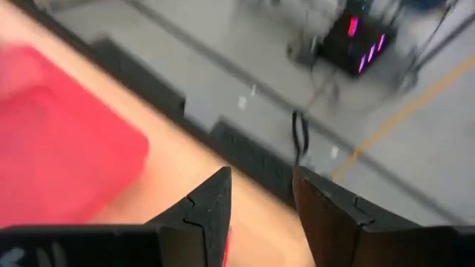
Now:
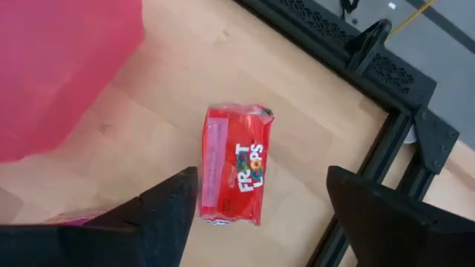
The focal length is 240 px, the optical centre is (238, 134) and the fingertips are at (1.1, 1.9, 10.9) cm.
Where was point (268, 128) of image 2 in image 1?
[229, 240]
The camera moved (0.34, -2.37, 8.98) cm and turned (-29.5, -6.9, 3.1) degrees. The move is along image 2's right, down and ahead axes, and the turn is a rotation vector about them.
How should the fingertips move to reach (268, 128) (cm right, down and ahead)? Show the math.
In image 1: (229, 240)
Lens distortion: small, but the point shifts too little to triangulate reliably
Depth by eye ≈ 14.7 cm
Right of the camera = (x - centre x) × depth / focal length = (268 - 238) × 14.7 / 240 = 1.8 cm
Down from the camera = (y - centre y) × depth / focal length = (128 - 134) × 14.7 / 240 = -0.4 cm
From the fingertips = (right, down, depth) - fingertips = (1.8, -0.4, 14.7) - (1.1, 1.9, 10.9) = (0.7, -2.3, 3.8) cm
Between the fingers? no
